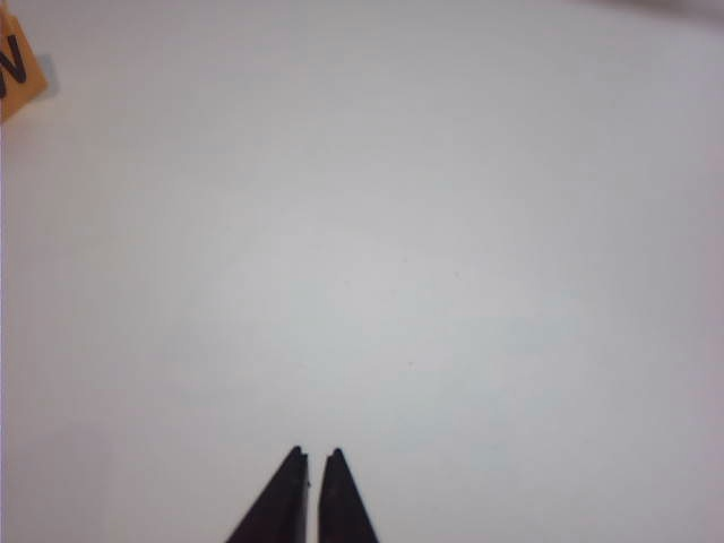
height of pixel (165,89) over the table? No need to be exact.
0 cm
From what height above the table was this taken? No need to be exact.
22 cm
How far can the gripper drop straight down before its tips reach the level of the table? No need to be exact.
12 cm
